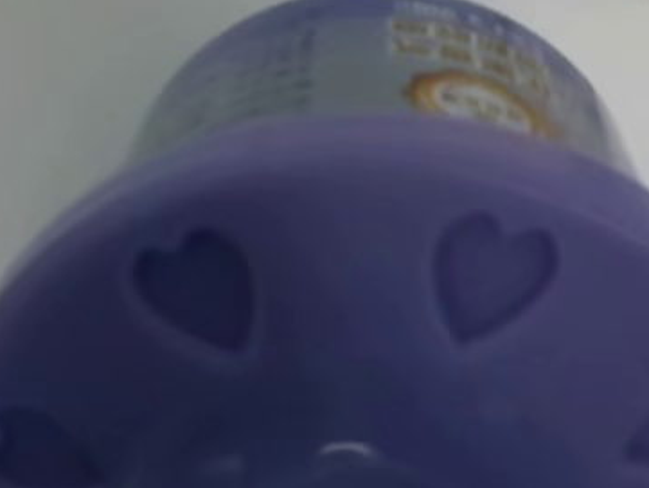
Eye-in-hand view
### Point x=88, y=125 — depth? Give it in centimetres. Round it.
The camera is 31 centimeters from point x=88, y=125.

### what is distance of point x=238, y=6 to the camera
Give it in centimetres. Round it.
30 centimeters, roughly.

### How far is point x=38, y=108 from me, looking through this camera? Give it in centimetres. Round it.
Estimated at 31 centimeters.

### what is distance of point x=646, y=51 to the camera
Give it in centimetres. Round it.
31 centimeters, roughly.

### Need depth of point x=121, y=45 from the camera. Give it in centimetres. Round it.
It's roughly 30 centimeters from the lens.

### Depth of point x=604, y=81 from the viewer? Give it in centimetres. Round it.
It's about 31 centimeters away.

